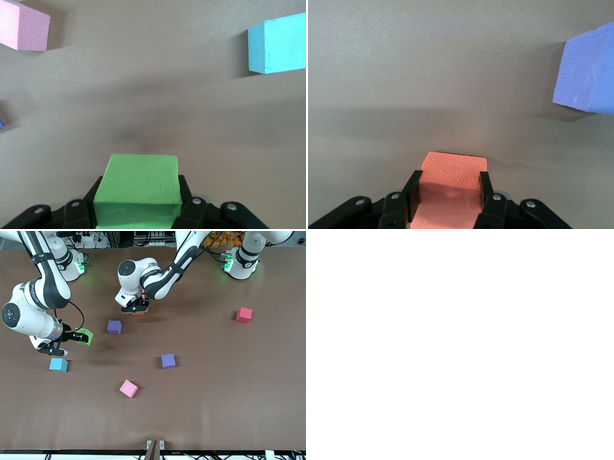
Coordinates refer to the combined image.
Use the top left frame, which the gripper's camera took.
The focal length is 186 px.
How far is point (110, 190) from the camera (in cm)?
11.9
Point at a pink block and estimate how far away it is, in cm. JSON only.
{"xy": [21, 26], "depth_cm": 26.9}
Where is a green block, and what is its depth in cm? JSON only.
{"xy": [139, 183], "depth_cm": 12.5}
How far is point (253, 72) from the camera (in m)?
0.27
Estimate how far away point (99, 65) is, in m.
0.32
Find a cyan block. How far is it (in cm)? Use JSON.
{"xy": [279, 43], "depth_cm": 20.4}
